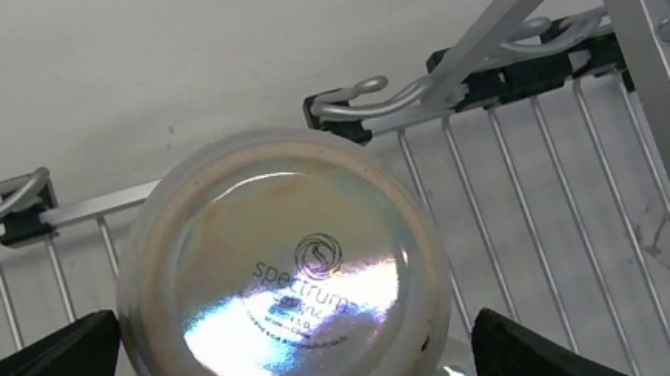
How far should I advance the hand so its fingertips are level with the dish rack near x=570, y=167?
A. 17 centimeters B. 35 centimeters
A. 17 centimeters
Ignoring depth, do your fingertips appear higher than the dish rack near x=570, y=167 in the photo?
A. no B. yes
A. no
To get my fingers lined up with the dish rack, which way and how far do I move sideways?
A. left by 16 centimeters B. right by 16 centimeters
B. right by 16 centimeters
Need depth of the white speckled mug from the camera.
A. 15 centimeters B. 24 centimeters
A. 15 centimeters
